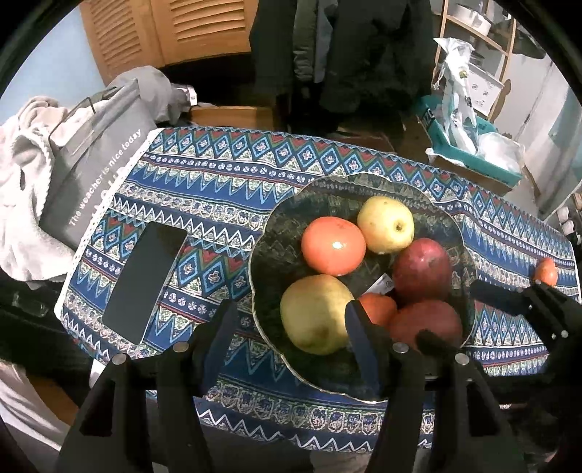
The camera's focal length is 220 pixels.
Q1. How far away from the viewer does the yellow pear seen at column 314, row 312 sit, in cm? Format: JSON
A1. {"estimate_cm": 16.3}

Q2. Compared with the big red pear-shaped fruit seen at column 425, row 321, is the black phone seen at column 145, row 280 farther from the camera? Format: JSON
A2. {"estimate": true}

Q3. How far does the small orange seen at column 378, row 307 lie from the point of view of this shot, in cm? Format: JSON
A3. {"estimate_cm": 18.3}

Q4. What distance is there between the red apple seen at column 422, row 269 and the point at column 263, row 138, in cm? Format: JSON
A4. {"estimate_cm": 28.6}

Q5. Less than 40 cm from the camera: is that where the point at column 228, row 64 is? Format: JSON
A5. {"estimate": false}

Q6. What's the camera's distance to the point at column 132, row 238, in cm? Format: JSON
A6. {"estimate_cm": 25.8}

